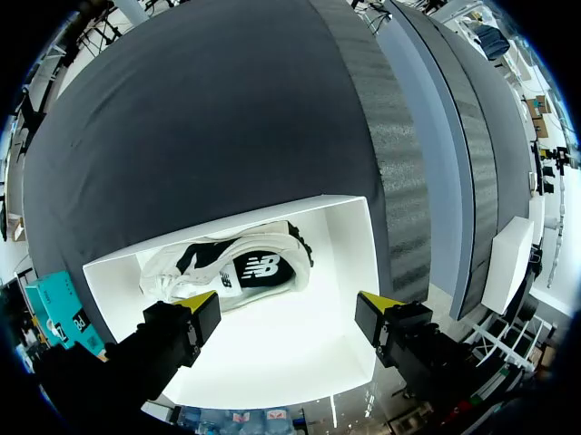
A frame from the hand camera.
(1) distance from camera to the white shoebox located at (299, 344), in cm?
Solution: 33.6 centimetres
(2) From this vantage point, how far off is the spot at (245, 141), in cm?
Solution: 28.0 centimetres
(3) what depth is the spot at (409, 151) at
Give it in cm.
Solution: 31.1 centimetres
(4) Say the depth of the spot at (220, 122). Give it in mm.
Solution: 271 millimetres
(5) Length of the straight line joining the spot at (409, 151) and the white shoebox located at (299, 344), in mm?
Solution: 453 millimetres
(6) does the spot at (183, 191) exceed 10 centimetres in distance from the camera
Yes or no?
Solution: Yes
